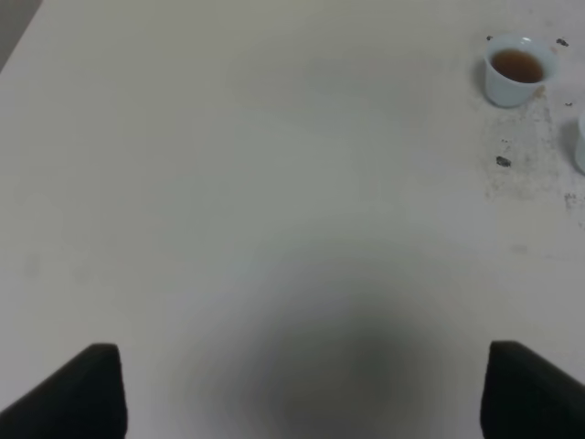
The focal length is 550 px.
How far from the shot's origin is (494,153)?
0.443m

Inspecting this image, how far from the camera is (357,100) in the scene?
469mm

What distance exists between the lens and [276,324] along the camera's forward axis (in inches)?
14.16

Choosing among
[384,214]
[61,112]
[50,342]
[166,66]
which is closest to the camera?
[50,342]

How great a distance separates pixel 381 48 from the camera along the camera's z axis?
1.656ft

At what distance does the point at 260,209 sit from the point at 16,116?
8.35 inches

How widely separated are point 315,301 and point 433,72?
0.805 ft

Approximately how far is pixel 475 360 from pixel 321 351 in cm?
9.7

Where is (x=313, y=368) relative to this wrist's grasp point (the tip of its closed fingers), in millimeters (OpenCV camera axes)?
(6, 60, 222)

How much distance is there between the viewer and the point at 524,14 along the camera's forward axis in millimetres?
539

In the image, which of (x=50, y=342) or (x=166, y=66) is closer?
(x=50, y=342)

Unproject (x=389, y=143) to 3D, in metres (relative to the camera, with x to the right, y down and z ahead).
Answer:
(0.074, -0.064, 0.445)

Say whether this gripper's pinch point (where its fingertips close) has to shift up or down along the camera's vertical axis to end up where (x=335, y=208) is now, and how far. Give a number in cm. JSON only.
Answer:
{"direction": "up", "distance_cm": 4.1}

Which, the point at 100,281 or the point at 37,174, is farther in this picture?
the point at 37,174

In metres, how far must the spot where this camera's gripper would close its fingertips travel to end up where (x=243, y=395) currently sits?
0.227

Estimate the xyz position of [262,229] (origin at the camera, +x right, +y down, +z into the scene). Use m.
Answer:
(-0.025, 0.004, 0.398)

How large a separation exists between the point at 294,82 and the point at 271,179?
10.5cm

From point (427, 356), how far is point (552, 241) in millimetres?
132

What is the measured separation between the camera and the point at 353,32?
514mm

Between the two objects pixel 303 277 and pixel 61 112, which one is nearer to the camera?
pixel 303 277

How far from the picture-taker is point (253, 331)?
356 mm

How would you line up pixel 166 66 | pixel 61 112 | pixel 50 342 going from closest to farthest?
1. pixel 50 342
2. pixel 61 112
3. pixel 166 66

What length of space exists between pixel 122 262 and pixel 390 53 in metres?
0.298

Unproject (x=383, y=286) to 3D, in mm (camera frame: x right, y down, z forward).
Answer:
(58, 43, 377)

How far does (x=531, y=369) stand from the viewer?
0.345 feet

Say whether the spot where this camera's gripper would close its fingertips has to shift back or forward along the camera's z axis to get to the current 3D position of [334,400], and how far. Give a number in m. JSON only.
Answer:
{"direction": "forward", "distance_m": 0.212}

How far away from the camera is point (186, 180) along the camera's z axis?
0.417m
